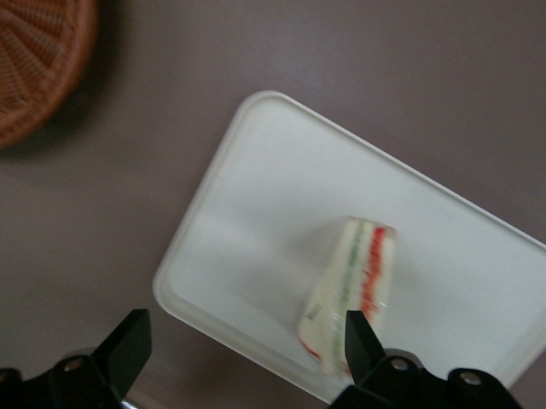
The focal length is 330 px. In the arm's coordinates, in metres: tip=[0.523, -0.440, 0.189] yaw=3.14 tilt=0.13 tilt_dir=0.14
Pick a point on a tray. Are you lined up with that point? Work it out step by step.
Tray: at (288, 174)
Going straight down, the gripper lands at: (285, 226)
Error right in the picture ≈ 0.004 m
Error up in the picture ≈ 0.054 m
Picture right, in the arm's axes = (cos(yaw), sin(yaw)) = (cos(3.14), sin(3.14)) = (-1.000, 0.002)
Picture up, in the arm's axes = (-sin(yaw), cos(yaw)) = (-0.002, -1.000)
Move = error right × picture right + error up × picture up = 0.004 × (-1.000, 0.002) + 0.054 × (-0.002, -1.000) = (-0.004, -0.054) m
Target = tip + move = (0.523, -0.440) + (-0.004, -0.054) = (0.519, -0.494) m
Length of the move = √((-0.004)² + (-0.054)²) = 0.054 m
Lined up (within 0.02 m)? 0.054 ≥ 0.02, so no
